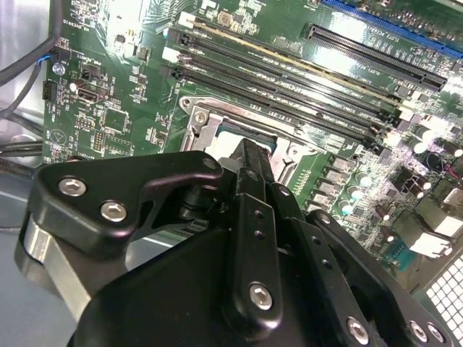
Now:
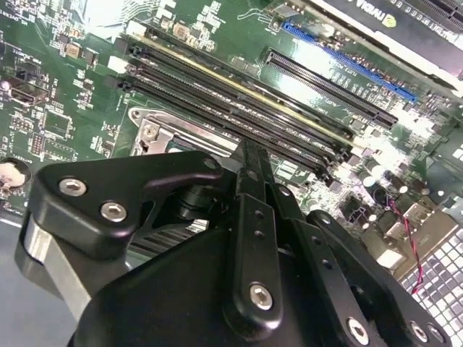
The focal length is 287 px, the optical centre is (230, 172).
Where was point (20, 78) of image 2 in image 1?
[85, 79]
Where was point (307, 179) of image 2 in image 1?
[354, 152]
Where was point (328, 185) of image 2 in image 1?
[379, 154]
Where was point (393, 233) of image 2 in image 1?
[451, 201]
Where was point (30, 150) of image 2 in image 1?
[92, 147]
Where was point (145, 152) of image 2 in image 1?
[197, 138]
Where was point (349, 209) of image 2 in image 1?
[401, 179]
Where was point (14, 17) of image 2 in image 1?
[78, 25]
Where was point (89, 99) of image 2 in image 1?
[143, 93]
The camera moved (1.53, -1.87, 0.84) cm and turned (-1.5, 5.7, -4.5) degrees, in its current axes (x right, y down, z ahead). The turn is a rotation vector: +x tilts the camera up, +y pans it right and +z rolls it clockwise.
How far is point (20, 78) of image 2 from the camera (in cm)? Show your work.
Match in image 1: (85, 79)
Lens distortion: small
Without the rotation = (85, 79) rotated by (1.5, -5.7, 4.5) degrees = (54, 52)
Shift in x = 54 - 20 = 34 px
Pixels from centre = 54 - 230 = -176 px
Depth = (focal length * move right - pixels from centre * move ahead) / shift = (287 * 1.53 - (-176) * 0.84) / 34 = (439.11 - (-147.84)) / 34 = 586.95 / 34 = 17.3 cm
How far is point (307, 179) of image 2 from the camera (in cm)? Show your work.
Match in image 1: (354, 152)
Lens distortion: small
Without the rotation = (354, 152) rotated by (1.5, -5.7, 4.5) degrees = (323, 154)
Shift in y = 154 - 179 = -25 px
Pixels from centre = 154 - 172 = -18 px
Depth = (focal length * move down - pixels from centre * move ahead) / shift = (287 * (-1.87) - (-18) * 0.84) / (-25) = (-536.69 - (-15.12)) / (-25) = -521.57 / (-25) = 20.9 cm
